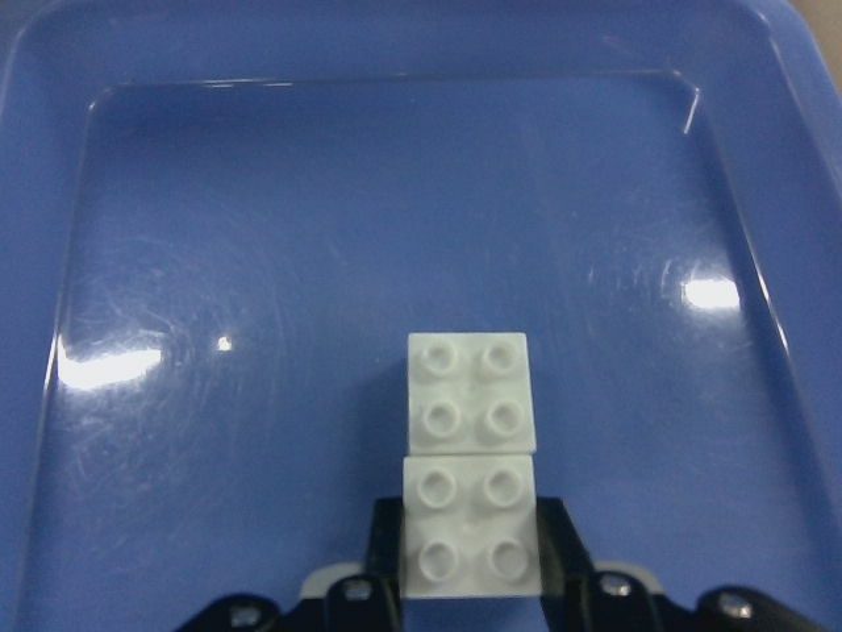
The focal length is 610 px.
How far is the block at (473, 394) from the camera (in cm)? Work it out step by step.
True size ≈ 3.1 cm
Edges: (408, 394), (530, 394)
Apparent size = 530 - 408 = 122 px
Depth = focal length · true size / apparent size = 610 · 3.1 / 122 = 15.5 cm
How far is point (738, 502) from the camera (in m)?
0.170
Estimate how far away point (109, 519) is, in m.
0.160
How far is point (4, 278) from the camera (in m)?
0.167
